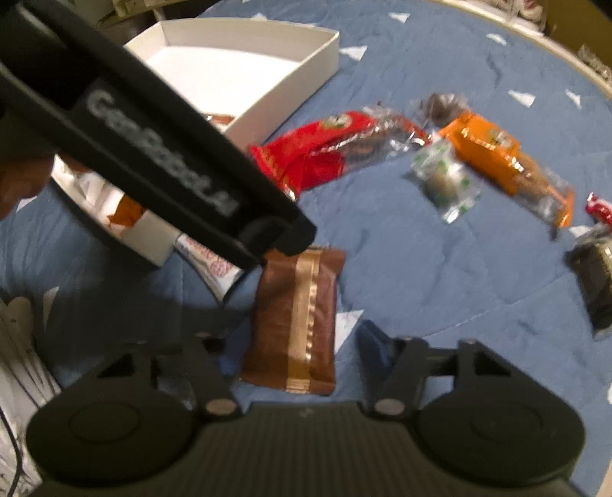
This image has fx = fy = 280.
Prompt: Which is farther from the spot the photo was taken from, the surface at (334,281) or the surface at (363,179)?
Response: surface at (363,179)

Prompt: How far would I have to move to get from the surface at (291,328) to the surface at (363,179) in a straight line, in centimetres? Just the number.
Response: 12.0

Prompt: What distance is the surface at (345,137) from the camera at, in centimetres? Just the number.
Response: 18.8

Prompt: Please tell me the depth of the surface at (358,309) as seen from the camera. Measure in centimetres. Just the number.
Response: 16.2

Prompt: depth of the surface at (99,334)
Measure in centimetres. Just the number.
Response: 17.1

Prompt: checking depth order, the surface at (291,328) or the surface at (489,82) nearer the camera?
Response: surface at (291,328)

